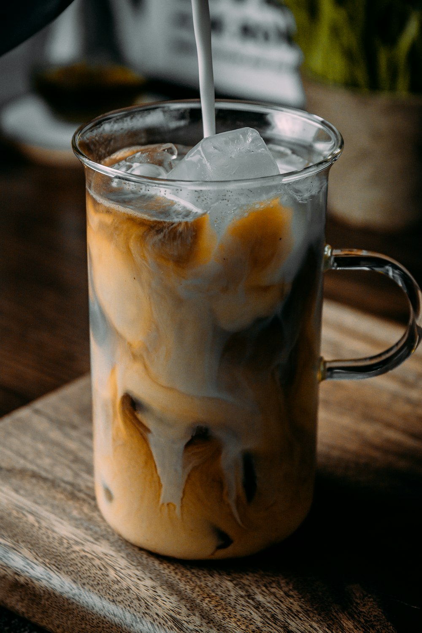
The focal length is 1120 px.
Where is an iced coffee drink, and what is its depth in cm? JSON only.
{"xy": [204, 342], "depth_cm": 35.0}
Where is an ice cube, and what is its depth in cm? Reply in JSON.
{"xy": [226, 158], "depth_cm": 34.6}
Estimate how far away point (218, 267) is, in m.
0.341
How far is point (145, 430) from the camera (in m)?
0.369
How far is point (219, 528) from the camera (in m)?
0.374
